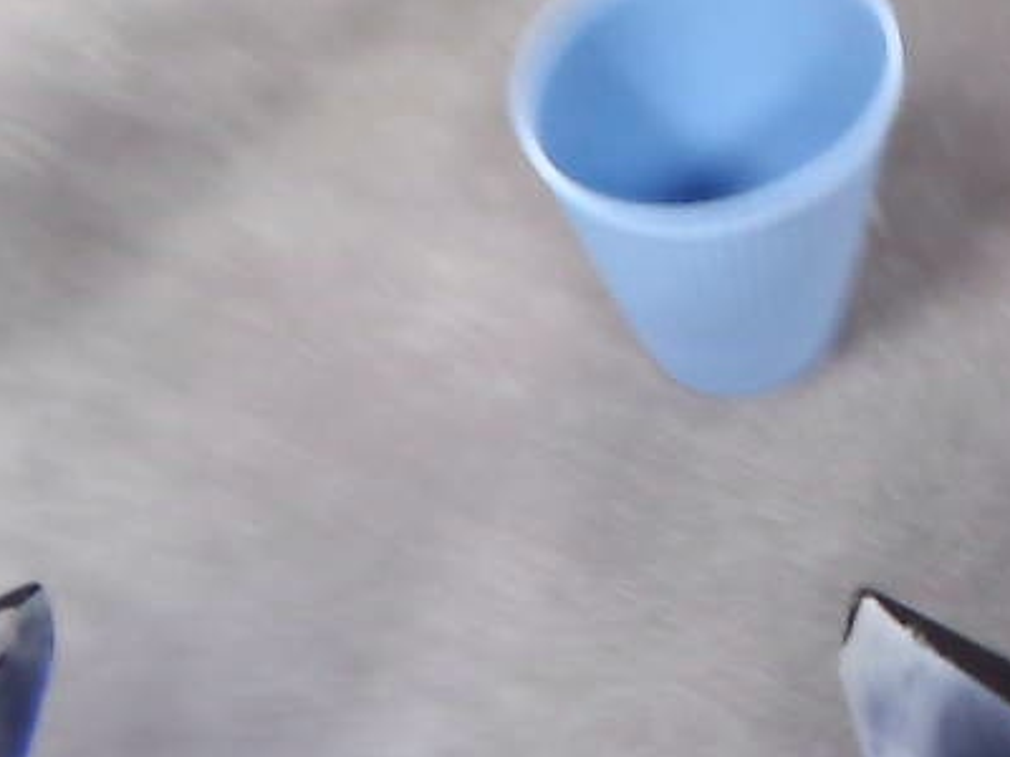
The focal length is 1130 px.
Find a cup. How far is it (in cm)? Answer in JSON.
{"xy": [705, 89], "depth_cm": 30.3}
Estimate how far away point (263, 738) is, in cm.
31.8
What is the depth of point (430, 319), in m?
0.371
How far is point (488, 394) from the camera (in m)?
0.352
